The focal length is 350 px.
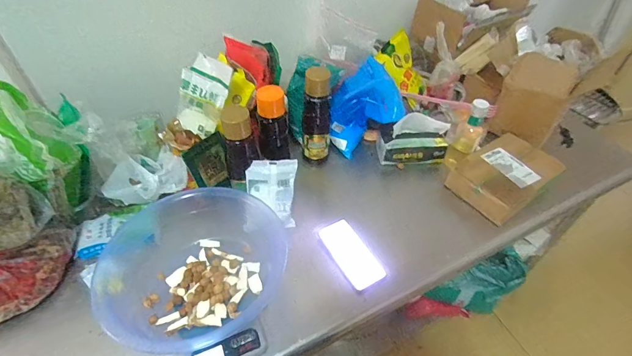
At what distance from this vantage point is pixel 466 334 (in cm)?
131.8

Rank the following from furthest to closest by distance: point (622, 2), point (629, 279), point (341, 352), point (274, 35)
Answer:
point (622, 2) → point (629, 279) → point (341, 352) → point (274, 35)

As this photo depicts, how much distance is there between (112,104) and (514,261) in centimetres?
123.8

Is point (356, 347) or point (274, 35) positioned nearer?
point (274, 35)

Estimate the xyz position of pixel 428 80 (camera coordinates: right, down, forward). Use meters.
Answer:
(0.335, -0.291, 1.059)

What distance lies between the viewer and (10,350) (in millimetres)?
582

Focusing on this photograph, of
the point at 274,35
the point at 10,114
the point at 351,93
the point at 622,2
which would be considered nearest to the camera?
the point at 10,114

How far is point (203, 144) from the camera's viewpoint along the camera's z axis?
0.773m

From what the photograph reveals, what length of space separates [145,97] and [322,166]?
549 millimetres

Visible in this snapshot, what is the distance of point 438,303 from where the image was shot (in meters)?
1.146

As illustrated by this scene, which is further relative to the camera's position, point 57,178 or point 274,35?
point 274,35

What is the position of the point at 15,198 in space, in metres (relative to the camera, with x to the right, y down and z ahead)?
(-0.484, 0.033, 0.571)

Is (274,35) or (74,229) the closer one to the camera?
(74,229)

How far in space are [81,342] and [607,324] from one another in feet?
5.702

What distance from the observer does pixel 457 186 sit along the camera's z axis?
83.3 centimetres

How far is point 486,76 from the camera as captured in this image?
94.9 centimetres

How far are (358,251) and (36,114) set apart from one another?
2.176 feet

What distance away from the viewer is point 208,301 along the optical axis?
2.052 ft

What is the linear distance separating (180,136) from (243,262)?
0.325m

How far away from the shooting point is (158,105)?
104.2 centimetres

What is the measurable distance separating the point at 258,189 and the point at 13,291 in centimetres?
44.8

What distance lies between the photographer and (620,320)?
1.357 metres

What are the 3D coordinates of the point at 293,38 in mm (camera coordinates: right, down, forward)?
(-64, -392, 994)
